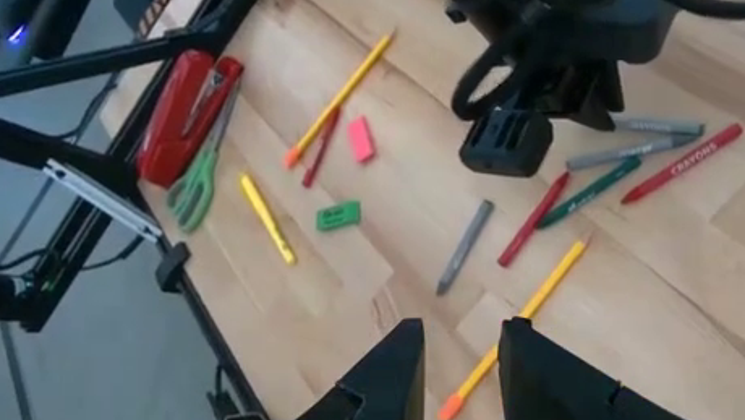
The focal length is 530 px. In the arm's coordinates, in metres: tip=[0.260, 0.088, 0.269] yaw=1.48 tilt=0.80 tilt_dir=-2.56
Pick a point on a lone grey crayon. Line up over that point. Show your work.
Lone grey crayon: pixel (467, 247)
Where the gripper would land: (668, 367)
Gap right in the picture ~ -0.141 m
Gap up in the picture ~ 0.097 m
Picture right, in the arm's axes = (cos(yaw), sin(yaw)) = (cos(1.48), sin(1.48)) = (0.091, 0.996)
Picture up, in the arm's axes = (-sin(yaw), cos(yaw)) = (-0.996, 0.091)
Move = gap right * picture right + gap up * picture up = -0.141 * (0.091, 0.996) + 0.097 * (-0.996, 0.091) = (-0.109, -0.132) m
New position = tip + move = (0.260, 0.088) + (-0.109, -0.132) = (0.151, -0.044) m
Length of the move = sqrt((-0.109)**2 + (-0.132)**2) = 0.171 m
Already lined up (within 0.02 m)? 0.171 >= 0.02, so no
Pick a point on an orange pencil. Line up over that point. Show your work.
Orange pencil: pixel (553, 282)
Where the gripper would land: (668, 367)
Gap right in the picture ~ -0.071 m
Gap up in the picture ~ 0.061 m
Picture right, in the arm's axes = (cos(yaw), sin(yaw)) = (cos(1.48), sin(1.48)) = (0.091, 0.996)
Picture up, in the arm's axes = (-sin(yaw), cos(yaw)) = (-0.996, 0.091)
Move = gap right * picture right + gap up * picture up = -0.071 * (0.091, 0.996) + 0.061 * (-0.996, 0.091) = (-0.067, -0.065) m
New position = tip + move = (0.260, 0.088) + (-0.067, -0.065) = (0.193, 0.023) m
Length of the move = sqrt((-0.067)**2 + (-0.065)**2) = 0.093 m
Already lined up (within 0.02 m)? 0.093 >= 0.02, so no
